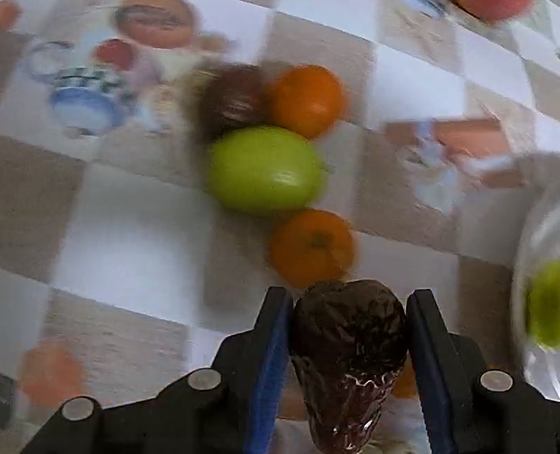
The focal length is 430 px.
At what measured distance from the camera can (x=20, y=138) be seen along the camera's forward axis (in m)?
0.18

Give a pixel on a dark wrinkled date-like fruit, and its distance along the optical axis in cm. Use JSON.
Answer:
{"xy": [348, 366], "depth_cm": 10.3}

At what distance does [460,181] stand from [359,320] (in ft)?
0.54

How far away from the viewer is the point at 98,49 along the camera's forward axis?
204 millimetres

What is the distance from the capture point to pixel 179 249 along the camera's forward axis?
7.41 inches

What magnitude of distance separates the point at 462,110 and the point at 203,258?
0.599ft

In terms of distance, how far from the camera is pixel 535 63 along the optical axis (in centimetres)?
29.0

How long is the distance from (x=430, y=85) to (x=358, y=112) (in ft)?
0.19

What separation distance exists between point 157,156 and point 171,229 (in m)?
0.04

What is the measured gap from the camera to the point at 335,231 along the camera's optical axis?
0.18 metres

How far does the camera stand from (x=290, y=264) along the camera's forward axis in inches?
6.94

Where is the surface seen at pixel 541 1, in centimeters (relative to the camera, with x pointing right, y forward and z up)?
(26.3, 33.4, 23.0)

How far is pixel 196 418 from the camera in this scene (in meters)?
0.07

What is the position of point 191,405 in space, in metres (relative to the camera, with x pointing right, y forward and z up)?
(-0.017, 0.073, -0.033)

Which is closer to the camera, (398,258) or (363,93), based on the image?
(398,258)

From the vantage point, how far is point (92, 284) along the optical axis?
0.17 m

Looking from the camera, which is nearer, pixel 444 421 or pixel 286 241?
pixel 444 421

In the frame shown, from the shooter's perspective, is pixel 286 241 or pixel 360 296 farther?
pixel 286 241
